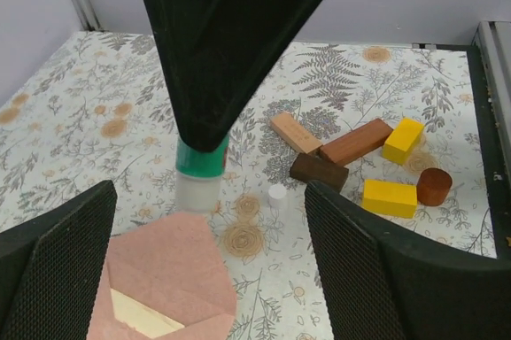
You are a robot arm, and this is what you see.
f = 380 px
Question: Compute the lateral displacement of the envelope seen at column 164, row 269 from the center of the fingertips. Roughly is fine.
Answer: 0.05 m to the left or so.

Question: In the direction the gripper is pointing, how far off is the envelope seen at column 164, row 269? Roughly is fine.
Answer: The envelope seen at column 164, row 269: 0.06 m.

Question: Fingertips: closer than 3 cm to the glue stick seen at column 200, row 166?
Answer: Yep

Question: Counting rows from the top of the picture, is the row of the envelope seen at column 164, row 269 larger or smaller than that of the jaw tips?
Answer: The row number is larger for the envelope seen at column 164, row 269.

